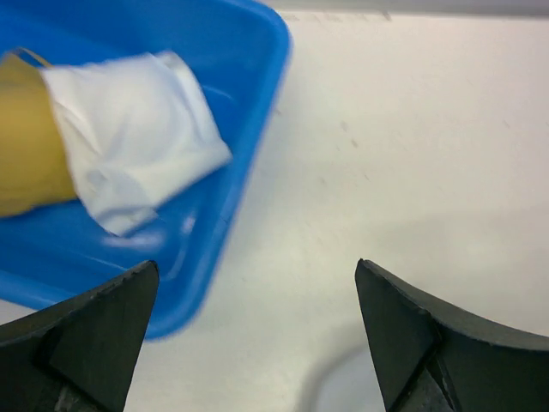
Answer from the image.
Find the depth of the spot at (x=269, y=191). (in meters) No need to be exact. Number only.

0.41

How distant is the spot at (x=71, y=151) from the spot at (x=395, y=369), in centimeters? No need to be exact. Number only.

36

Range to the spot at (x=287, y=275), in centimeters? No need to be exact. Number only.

39

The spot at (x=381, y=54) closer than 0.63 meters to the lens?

yep

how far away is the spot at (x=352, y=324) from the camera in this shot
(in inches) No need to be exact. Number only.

15

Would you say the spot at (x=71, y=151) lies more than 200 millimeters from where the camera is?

yep

